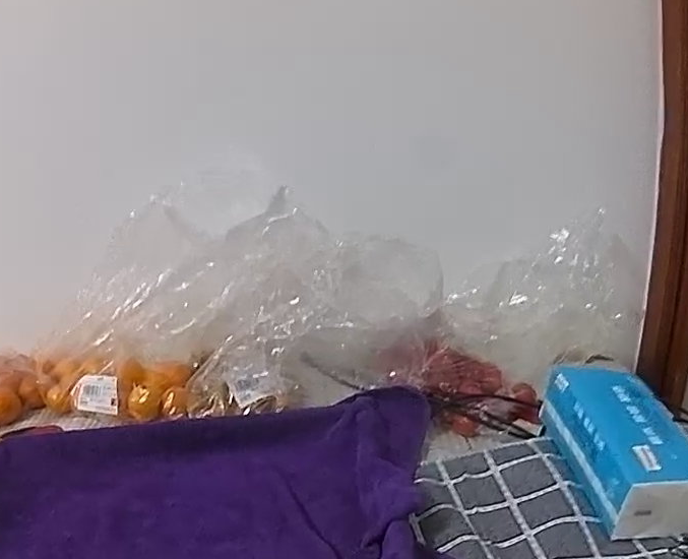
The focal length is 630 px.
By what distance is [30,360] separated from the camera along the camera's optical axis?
64.5cm

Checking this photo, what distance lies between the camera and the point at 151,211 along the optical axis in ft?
1.826

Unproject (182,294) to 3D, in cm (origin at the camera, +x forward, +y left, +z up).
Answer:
(62.0, 16.2, -1.1)

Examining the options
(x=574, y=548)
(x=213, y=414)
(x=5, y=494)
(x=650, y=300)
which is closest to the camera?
(x=574, y=548)

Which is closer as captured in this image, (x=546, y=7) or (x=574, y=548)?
(x=574, y=548)

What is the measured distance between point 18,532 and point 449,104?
22.67 inches

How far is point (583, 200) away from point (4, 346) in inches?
27.45

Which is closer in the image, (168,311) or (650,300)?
(168,311)

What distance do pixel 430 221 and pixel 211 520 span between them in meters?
0.395

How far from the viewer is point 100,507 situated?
45.2 centimetres

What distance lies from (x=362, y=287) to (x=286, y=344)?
0.086 metres

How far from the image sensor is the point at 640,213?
694 mm

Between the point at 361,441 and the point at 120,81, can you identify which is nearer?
the point at 361,441

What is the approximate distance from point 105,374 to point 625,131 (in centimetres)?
62.9

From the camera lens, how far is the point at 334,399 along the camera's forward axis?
58.3 cm

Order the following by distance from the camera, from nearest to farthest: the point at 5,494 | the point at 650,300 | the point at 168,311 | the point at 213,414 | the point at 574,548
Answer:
the point at 574,548 < the point at 5,494 < the point at 213,414 < the point at 168,311 < the point at 650,300

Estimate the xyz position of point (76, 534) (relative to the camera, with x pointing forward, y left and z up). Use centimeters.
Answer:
(42.0, 20.8, -18.7)

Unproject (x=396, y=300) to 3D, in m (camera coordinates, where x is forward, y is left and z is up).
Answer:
(0.553, -0.046, -0.018)

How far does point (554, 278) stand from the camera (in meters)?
0.609

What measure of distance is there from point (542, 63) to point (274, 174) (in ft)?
1.027

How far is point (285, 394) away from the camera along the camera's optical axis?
1.887ft

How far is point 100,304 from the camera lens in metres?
0.607

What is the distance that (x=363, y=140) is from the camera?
2.128 ft
